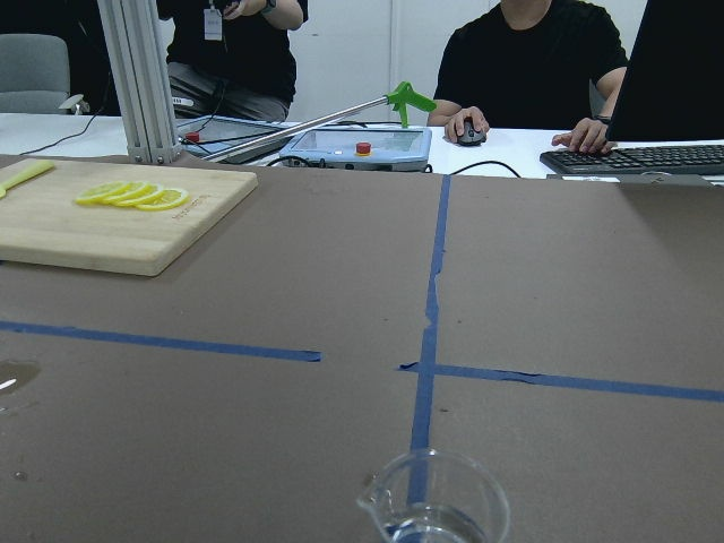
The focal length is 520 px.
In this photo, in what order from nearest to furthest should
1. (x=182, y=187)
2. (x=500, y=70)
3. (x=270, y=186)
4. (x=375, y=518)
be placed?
(x=375, y=518) → (x=182, y=187) → (x=270, y=186) → (x=500, y=70)

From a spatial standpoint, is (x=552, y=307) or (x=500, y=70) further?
(x=500, y=70)

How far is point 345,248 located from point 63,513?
313 millimetres

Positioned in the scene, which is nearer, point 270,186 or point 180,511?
point 180,511

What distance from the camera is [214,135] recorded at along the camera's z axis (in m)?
1.15

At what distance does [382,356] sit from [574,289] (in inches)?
7.28

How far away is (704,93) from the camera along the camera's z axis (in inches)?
26.57

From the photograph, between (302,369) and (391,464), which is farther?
(302,369)

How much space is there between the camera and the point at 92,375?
340 millimetres

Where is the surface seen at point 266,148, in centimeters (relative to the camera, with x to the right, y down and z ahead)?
(-20.4, -25.5, 110.3)

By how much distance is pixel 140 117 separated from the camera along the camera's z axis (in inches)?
27.02

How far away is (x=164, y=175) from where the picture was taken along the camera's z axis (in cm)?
63.4

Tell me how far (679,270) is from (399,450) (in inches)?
12.92

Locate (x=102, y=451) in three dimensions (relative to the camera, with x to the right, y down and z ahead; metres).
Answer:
(-0.142, 0.099, 0.285)

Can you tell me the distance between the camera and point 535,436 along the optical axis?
0.961 feet

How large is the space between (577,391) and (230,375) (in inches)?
8.67

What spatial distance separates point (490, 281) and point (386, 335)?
0.12m

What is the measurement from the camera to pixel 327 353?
360 millimetres

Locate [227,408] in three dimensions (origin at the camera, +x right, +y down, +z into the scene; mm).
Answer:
(-81, 83, 313)

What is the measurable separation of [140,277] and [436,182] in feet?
1.22

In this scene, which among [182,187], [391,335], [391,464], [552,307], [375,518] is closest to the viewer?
[375,518]

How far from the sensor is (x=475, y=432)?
296 millimetres

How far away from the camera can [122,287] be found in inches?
17.29
